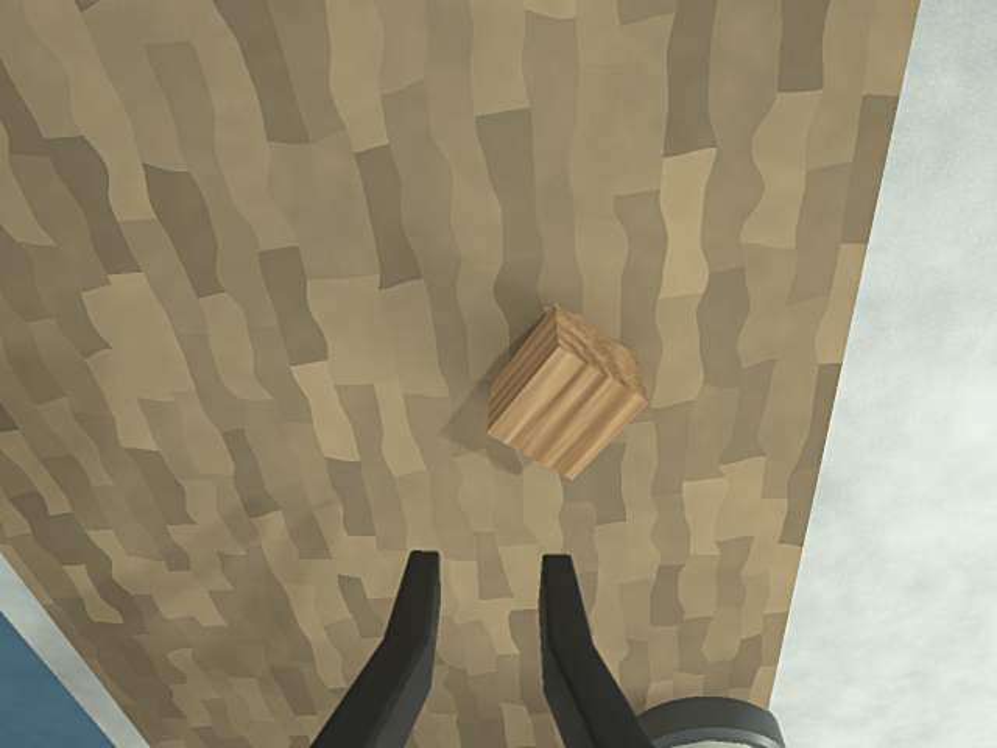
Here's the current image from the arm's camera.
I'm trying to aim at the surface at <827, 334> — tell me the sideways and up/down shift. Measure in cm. right 11.7 cm, up 0.4 cm
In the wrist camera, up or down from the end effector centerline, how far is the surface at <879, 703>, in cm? down 22.5 cm
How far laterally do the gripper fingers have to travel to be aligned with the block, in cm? right 2.3 cm
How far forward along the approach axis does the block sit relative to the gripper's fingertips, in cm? ~8.3 cm
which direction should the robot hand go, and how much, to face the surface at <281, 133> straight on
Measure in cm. left 6.6 cm, up 7.0 cm
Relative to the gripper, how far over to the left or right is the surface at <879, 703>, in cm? right 20.9 cm
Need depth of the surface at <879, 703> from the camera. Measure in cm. ~34.1 cm
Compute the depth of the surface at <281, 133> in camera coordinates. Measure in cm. ~19.2 cm
